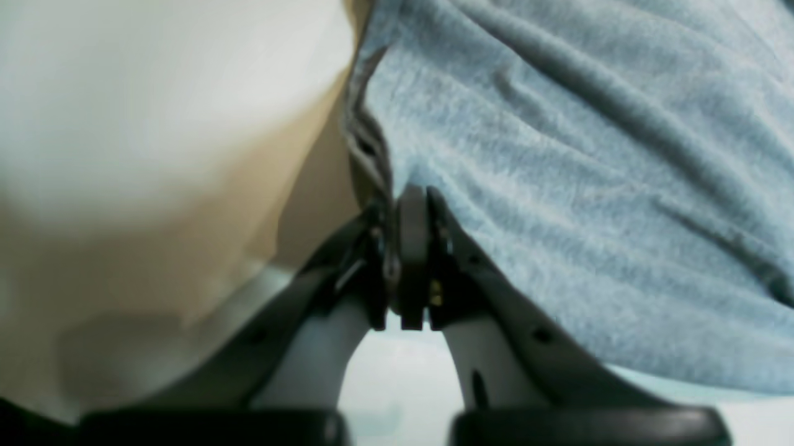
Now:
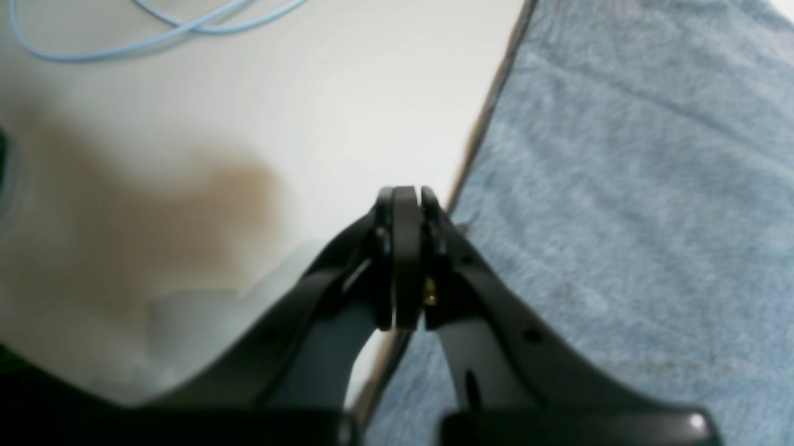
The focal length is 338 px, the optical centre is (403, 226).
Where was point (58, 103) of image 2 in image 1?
out of view
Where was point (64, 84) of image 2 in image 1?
out of view
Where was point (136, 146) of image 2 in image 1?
out of view
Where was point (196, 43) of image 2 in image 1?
out of view
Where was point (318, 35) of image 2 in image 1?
out of view
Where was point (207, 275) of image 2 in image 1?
[15, 231]
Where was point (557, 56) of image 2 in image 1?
out of view
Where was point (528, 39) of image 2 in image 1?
out of view
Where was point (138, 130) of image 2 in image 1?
out of view
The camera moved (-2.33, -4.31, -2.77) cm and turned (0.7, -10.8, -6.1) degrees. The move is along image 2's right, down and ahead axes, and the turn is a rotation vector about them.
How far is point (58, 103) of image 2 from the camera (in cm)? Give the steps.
Match in image 1: out of view, so can't triangulate
Estimated depth ≈ 21.2 cm
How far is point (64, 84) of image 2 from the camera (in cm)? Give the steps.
Match in image 1: out of view, so can't triangulate
Estimated depth ≈ 21.3 cm
